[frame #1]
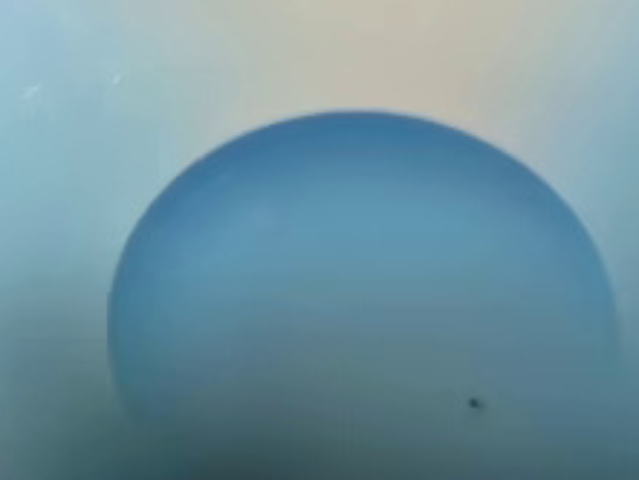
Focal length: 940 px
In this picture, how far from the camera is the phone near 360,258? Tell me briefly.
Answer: Approximately 73 millimeters.
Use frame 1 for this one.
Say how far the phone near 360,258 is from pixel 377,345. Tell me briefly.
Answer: Estimated: 8 millimeters.
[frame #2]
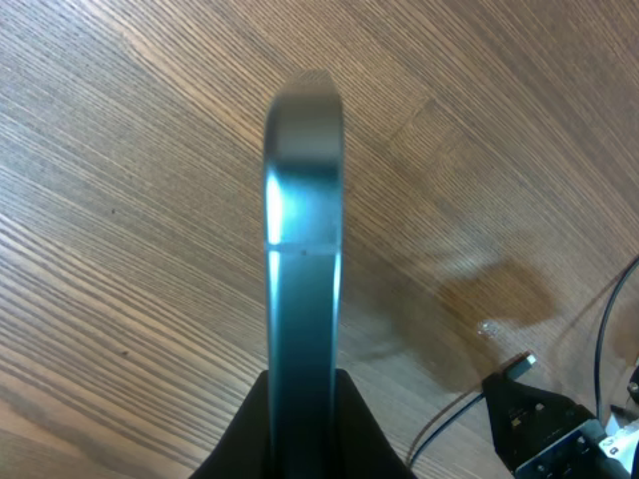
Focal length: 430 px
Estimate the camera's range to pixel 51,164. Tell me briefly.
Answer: Depth: 250 millimeters.
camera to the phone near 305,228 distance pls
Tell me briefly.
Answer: 58 millimeters, roughly.
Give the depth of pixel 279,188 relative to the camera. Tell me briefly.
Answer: Estimated at 56 millimeters.
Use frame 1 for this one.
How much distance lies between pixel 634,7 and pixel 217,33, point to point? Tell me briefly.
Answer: Somewhere around 29 millimeters.
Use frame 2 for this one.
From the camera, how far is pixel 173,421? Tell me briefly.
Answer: Roughly 333 millimeters.
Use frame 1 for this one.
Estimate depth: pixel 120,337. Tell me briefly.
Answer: It's roughly 78 millimeters from the lens.
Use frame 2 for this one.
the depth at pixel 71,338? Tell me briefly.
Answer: I'd say 290 millimeters.
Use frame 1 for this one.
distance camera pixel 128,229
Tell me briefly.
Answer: Depth: 74 millimeters.
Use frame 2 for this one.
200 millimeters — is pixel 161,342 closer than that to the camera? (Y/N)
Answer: N
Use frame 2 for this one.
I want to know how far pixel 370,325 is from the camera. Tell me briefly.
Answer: Maybe 341 millimeters.
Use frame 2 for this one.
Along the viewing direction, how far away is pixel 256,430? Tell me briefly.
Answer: Depth: 66 millimeters.
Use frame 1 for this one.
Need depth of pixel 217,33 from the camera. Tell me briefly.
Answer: It's roughly 68 millimeters from the lens.
